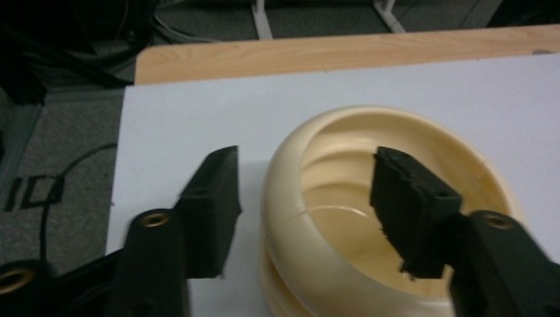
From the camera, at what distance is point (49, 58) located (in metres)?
1.018

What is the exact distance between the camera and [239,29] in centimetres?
149.1

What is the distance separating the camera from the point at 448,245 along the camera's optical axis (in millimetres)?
74

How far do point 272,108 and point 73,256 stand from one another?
842 millimetres

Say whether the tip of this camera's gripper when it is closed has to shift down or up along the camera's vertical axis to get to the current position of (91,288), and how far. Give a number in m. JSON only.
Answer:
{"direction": "down", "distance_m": 0.022}

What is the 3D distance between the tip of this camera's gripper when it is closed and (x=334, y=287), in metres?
0.043

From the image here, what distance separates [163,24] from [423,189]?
1.679 m

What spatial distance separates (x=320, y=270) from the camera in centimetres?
8.8

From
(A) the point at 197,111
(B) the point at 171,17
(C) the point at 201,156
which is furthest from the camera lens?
(B) the point at 171,17

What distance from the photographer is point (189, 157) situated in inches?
8.92

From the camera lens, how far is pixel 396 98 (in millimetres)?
292

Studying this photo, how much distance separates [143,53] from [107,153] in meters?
0.812

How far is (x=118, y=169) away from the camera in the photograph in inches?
8.50

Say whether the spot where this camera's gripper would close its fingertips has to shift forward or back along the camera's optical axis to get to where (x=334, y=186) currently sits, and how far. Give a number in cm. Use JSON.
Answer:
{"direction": "forward", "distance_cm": 7.6}

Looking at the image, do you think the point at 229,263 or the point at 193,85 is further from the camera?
the point at 193,85

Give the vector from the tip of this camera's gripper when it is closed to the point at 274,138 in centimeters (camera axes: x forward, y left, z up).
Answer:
(13.2, 1.5, 2.5)

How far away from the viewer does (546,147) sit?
26.7 centimetres

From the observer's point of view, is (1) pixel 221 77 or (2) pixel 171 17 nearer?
(1) pixel 221 77

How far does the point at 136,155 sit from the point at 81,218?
32.47 inches

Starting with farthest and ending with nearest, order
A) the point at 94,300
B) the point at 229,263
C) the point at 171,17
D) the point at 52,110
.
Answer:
1. the point at 171,17
2. the point at 52,110
3. the point at 229,263
4. the point at 94,300

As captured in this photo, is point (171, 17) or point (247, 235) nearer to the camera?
point (247, 235)

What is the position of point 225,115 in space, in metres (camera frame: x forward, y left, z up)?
(0.257, 0.049, 0.039)

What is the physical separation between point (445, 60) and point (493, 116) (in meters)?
0.128

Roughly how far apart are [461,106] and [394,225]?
10.41 inches

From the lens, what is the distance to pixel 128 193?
205mm

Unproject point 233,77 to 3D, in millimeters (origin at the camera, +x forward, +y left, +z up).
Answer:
(319, 52, 91)

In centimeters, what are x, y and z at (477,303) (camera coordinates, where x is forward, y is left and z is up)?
(6.2, -4.3, -3.1)
